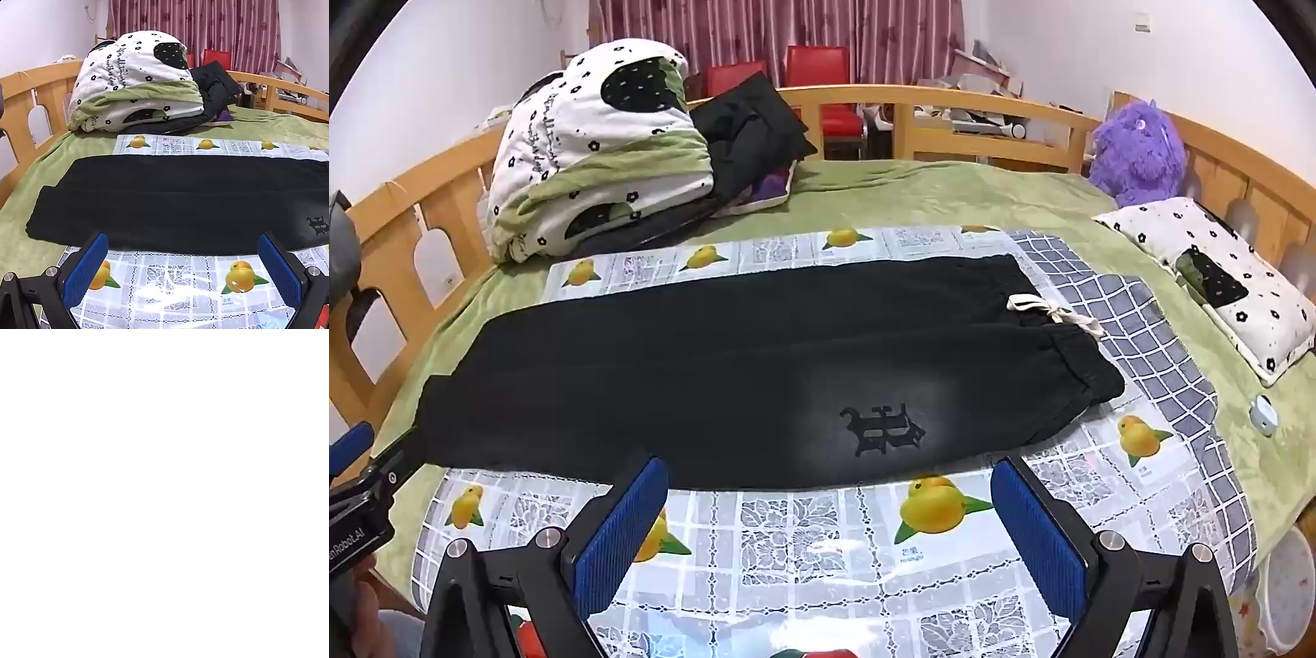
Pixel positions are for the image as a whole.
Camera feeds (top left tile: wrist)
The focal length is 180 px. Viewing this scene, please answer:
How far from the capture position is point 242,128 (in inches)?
31.00

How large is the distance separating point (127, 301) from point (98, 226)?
0.17 metres

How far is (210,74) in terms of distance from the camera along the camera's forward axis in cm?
82.2

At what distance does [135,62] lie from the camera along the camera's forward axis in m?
0.61

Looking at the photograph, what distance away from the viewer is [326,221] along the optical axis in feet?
0.89

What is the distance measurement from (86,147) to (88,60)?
445 mm

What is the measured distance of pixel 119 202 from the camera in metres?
0.38

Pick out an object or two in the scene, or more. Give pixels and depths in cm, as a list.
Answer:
- bed (288, 125): 84.5 cm
- fruit-print plastic sheet (186, 285): 23.2 cm
- rolled quilt (136, 81): 64.1 cm

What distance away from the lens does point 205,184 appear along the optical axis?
435 mm

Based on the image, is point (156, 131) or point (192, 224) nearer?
point (192, 224)

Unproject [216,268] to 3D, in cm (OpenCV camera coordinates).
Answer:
(8.3, 17.2, 25.2)

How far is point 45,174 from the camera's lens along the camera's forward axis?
53.4 cm

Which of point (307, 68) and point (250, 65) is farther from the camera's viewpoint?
point (250, 65)

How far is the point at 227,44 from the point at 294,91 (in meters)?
1.44

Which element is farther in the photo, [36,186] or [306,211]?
[36,186]

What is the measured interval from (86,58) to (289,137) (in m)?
1.09

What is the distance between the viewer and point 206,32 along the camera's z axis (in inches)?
71.44

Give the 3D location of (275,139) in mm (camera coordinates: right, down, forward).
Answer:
(488, -121, 684)
